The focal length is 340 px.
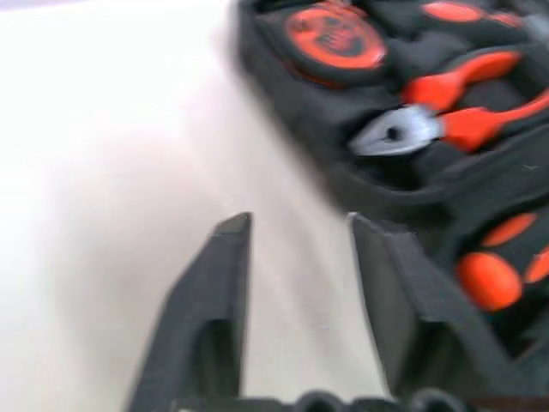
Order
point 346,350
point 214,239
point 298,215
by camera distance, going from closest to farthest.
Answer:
point 214,239, point 346,350, point 298,215

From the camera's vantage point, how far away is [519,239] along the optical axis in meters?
0.124

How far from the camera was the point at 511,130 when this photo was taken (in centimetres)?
14.9

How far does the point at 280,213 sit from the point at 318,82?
6.3 centimetres

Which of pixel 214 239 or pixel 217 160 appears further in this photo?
pixel 217 160

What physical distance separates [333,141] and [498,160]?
6.7 centimetres

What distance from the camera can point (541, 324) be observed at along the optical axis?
0.115 metres

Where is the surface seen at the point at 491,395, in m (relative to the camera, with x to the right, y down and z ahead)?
(0.040, 0.035, 0.062)

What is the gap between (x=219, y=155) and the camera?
0.500ft

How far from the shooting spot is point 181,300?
67mm

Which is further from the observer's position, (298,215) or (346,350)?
(298,215)

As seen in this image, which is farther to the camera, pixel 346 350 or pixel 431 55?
pixel 431 55

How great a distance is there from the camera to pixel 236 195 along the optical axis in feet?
0.471

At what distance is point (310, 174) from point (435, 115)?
0.201 ft

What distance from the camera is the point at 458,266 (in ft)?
0.407

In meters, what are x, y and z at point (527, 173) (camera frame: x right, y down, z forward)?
(0.103, -0.014, 0.136)

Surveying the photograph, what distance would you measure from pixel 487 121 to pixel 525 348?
93 millimetres

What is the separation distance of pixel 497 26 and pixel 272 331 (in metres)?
0.204

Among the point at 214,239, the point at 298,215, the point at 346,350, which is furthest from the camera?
the point at 298,215

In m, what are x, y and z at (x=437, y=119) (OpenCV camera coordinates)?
(0.072, -0.039, 0.148)

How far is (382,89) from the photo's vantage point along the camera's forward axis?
0.160 meters

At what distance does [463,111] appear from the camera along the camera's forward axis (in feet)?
0.493

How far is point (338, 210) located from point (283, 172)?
30 mm
